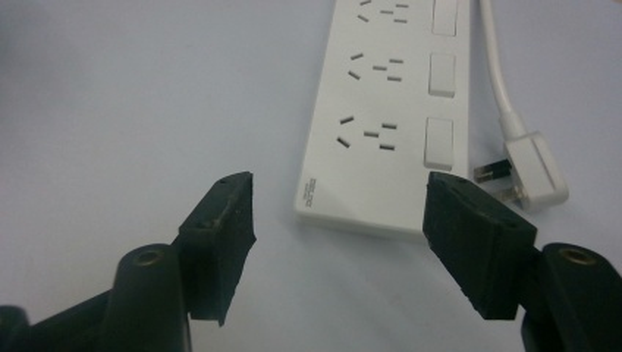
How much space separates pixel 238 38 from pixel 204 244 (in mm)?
210

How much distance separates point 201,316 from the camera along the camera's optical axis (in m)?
0.07

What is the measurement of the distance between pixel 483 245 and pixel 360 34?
0.17 metres

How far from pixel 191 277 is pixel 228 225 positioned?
14mm

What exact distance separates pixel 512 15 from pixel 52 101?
0.34 metres

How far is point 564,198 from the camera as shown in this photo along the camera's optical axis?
146 mm

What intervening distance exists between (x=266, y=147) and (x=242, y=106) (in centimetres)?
3.6

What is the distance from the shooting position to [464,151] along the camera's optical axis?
0.542ft

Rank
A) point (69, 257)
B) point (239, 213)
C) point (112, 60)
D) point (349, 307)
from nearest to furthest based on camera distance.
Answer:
1. point (239, 213)
2. point (349, 307)
3. point (69, 257)
4. point (112, 60)

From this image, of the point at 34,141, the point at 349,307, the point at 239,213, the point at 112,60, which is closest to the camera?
the point at 239,213

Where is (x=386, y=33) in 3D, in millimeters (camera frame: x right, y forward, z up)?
(48, 199, 89)

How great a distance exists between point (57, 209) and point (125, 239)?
54 mm

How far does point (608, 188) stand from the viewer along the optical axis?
0.577ft

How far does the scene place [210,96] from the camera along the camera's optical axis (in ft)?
0.73

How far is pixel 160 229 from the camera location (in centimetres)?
19.0

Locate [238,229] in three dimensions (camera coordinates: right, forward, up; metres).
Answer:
(-0.019, 0.083, -0.014)

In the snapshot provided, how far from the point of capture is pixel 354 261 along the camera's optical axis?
174mm

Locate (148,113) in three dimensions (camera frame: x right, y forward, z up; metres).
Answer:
(-0.113, 0.222, 0.043)

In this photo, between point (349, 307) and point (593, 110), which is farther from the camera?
point (593, 110)

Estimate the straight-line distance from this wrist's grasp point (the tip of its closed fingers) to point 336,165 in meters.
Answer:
0.06

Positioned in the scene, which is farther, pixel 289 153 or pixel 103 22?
pixel 103 22

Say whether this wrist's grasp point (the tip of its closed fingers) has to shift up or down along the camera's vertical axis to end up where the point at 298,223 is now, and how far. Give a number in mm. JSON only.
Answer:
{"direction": "down", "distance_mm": 21}

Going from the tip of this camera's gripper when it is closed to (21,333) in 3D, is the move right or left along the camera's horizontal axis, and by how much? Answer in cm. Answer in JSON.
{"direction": "left", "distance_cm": 5.6}

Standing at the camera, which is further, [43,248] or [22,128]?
[22,128]

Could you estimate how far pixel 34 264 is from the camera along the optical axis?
0.620 feet

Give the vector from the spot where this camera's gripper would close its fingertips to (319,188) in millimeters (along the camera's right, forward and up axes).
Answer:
(-4, 53, 0)

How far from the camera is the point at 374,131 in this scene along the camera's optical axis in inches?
6.86
